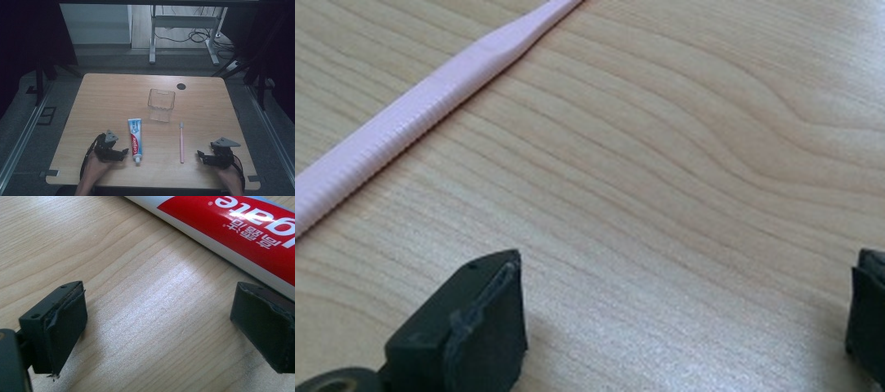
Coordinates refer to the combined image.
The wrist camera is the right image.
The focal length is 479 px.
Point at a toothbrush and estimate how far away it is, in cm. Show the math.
Pixel: (379, 145)
Endpoints: (364, 128), (391, 162)
Size in pixels = sqrt((391 - 364)^2 + (162 - 128)^2) = 43 px
True size ≈ 1.2 cm
Depth = focal length * true size / size in pixels = 479 * 1.2 / 43 = 13.4 cm
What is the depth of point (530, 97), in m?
0.144
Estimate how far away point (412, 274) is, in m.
0.115
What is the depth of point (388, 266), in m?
0.116
